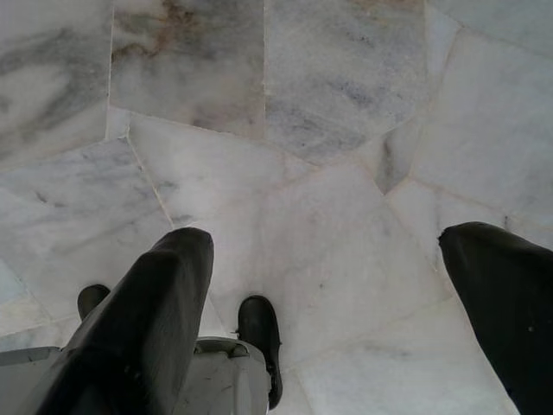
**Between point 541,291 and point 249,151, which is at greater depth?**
Checking point 541,291 against point 249,151, the farther from the camera turns out to be point 249,151.

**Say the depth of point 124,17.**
In camera coordinates, point 124,17 has a depth of 69.2 centimeters.

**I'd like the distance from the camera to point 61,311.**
Point 61,311 appears at a camera distance of 66.8 centimeters.

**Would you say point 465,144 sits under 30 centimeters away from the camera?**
No.

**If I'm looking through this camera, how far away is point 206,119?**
From where the picture was taken, point 206,119 is about 68.3 centimeters away.

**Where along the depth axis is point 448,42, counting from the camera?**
From where the picture was taken, point 448,42 is about 67.6 centimeters away.

